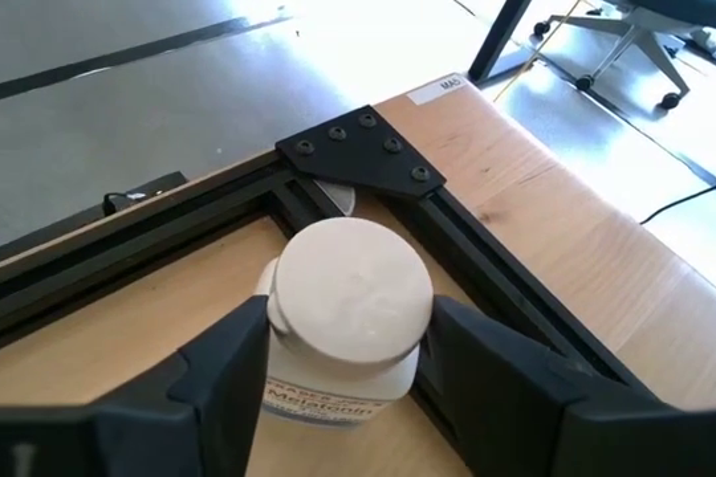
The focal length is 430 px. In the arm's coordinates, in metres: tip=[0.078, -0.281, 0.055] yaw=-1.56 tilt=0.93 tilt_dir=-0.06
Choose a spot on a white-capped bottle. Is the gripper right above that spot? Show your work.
White-capped bottle: pixel (346, 318)
Spot straight below the gripper: (360, 312)
Offset right in the picture ≈ -0.005 m
Offset up in the picture ≈ -0.006 m
Picture right, in the arm's axes = (cos(yaw), sin(yaw)) = (cos(-1.56), sin(-1.56)) = (0.011, -1.000)
Picture up, in the arm's axes = (-sin(yaw), cos(yaw)) = (1.000, 0.011)
Move = offset right · picture right + offset up · picture up = -0.005 · (0.011, -1.000) + (-0.006) · (1.000, 0.011) = (-0.006, 0.005) m
Goal = tip + move = (0.078, -0.281) + (-0.006, 0.005) = (0.072, -0.276) m
Length of the move = √((-0.006)² + 0.005²) = 0.008 m
Lined up (within 0.02 m)? 0.008 < 0.02, so yes
